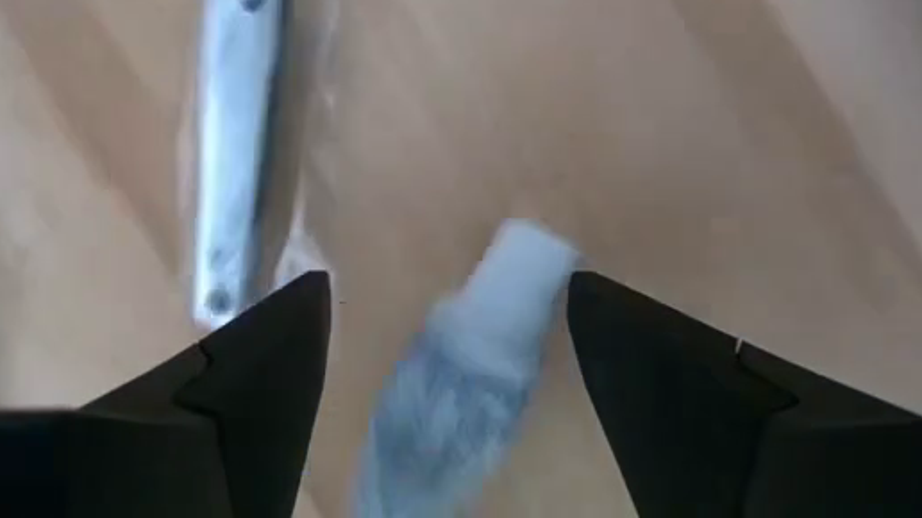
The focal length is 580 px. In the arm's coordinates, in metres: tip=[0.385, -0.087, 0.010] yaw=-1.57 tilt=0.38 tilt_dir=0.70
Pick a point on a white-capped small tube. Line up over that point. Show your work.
White-capped small tube: at (474, 343)
Going straight down, the gripper lands at: (464, 290)
Offset right in the image ≈ 0.003 m
Offset up in the image ≈ -0.010 m
Image right, in the arm's axes = (cos(yaw), sin(yaw)) = (cos(-1.57), sin(-1.57)) = (0.001, -1.000)
Image up, in the arm's axes = (-sin(yaw), cos(yaw)) = (1.000, 0.001)
Move = offset right × image right + offset up × image up = 0.003 × (0.001, -1.000) + (-0.010) × (1.000, 0.001) = (-0.010, -0.003) m
New position = tip + move = (0.385, -0.087) + (-0.010, -0.003) = (0.375, -0.090) m
Distance to move = √((-0.010)² + (-0.003)²) = 0.010 m
Lined up already (within 0.02 m)? 0.010 < 0.02, so yes
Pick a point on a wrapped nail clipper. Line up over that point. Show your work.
Wrapped nail clipper: at (236, 136)
Going straight down, the gripper lands at: (464, 290)
Offset right in the image ≈ -0.046 m
Offset up in the image ≈ 0.032 m
Image right, in the arm's axes = (cos(yaw), sin(yaw)) = (cos(-1.57), sin(-1.57)) = (0.001, -1.000)
Image up, in the arm's axes = (-sin(yaw), cos(yaw)) = (1.000, 0.001)
Move = offset right × image right + offset up × image up = -0.046 × (0.001, -1.000) + 0.032 × (1.000, 0.001) = (0.032, 0.046) m
New position = tip + move = (0.385, -0.087) + (0.032, 0.046) = (0.417, -0.041) m
Distance to move = √(0.032² + 0.046²) = 0.056 m
Lined up already (within 0.02 m)? 0.056 ≥ 0.02, so no
